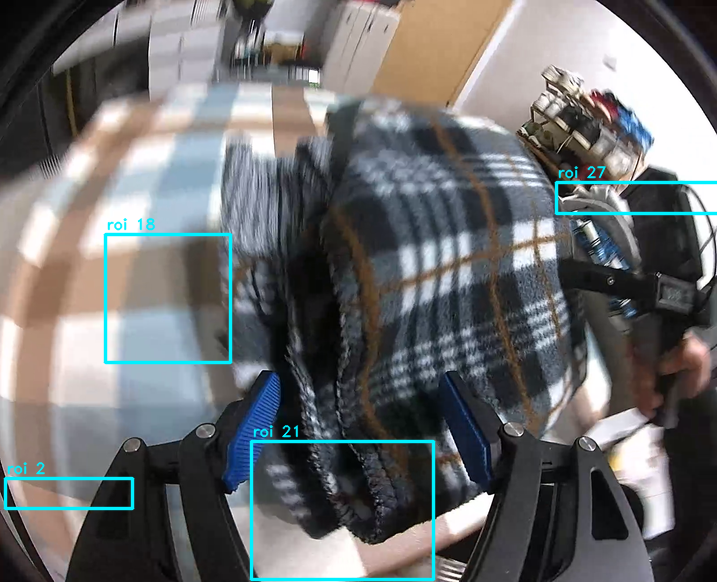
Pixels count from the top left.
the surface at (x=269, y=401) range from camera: 98 millimeters.
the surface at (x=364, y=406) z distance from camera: 106 millimeters.
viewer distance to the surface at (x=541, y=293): 130 millimeters.
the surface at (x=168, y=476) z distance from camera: 54 millimeters.
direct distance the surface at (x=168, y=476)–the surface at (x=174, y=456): 7 millimeters.
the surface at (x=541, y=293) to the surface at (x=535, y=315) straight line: 14 millimeters.
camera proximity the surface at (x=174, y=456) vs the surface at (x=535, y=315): The surface at (x=174, y=456).
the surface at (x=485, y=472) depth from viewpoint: 60 millimeters.
